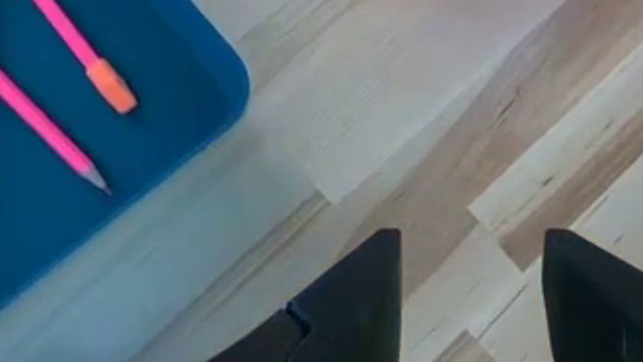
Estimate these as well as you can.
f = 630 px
The camera depth at the spot at (102, 26) is 299 millimeters.
Along the camera's viewing axis, the spot at (82, 65) is 298 millimeters out.
The spot at (36, 189) sits 298 millimeters from the camera.
In this image, the depth of the spot at (587, 158) is roughly 312 millimeters.
From the viewpoint of this photo, the spot at (127, 102) is 294 millimeters away.
Going straight from the spot at (102, 26) to the spot at (127, 102) covers 37 millimeters.
Along the camera's viewing axis, the spot at (472, 215) is 310 millimeters out.
In this image, the depth of the spot at (59, 339) is roughly 303 millimeters.
